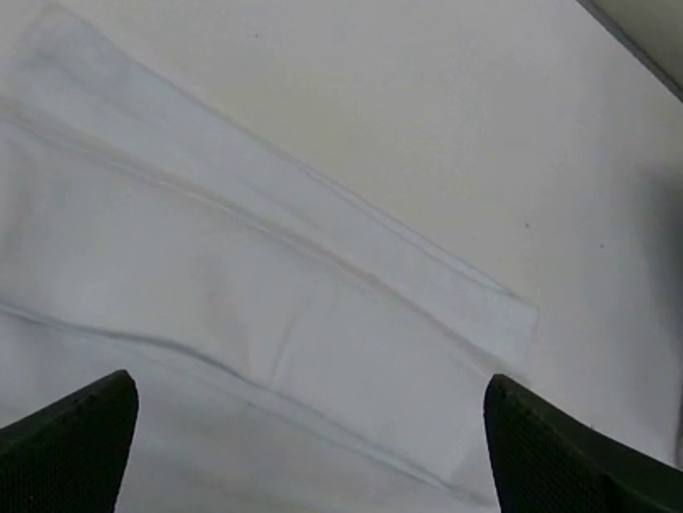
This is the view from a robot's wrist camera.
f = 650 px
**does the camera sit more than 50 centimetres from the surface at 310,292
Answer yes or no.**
No.

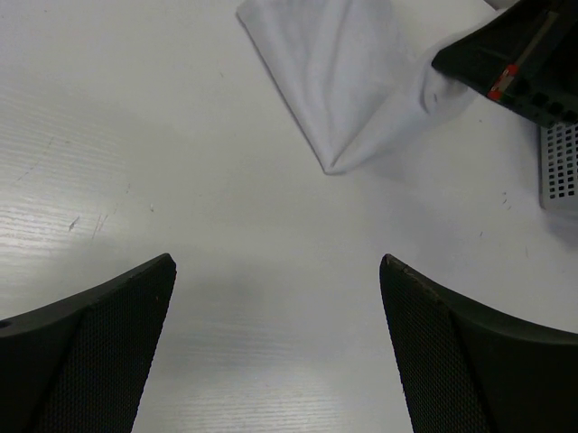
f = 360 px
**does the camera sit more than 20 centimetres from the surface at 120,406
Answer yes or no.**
No.

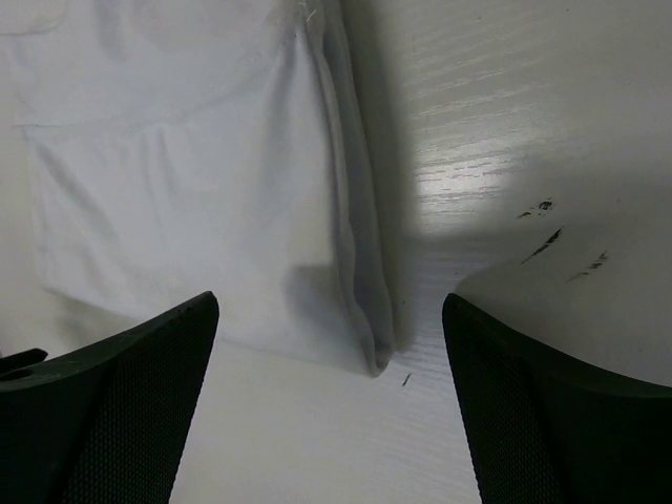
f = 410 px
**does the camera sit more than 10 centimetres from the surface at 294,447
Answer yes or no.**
Yes.

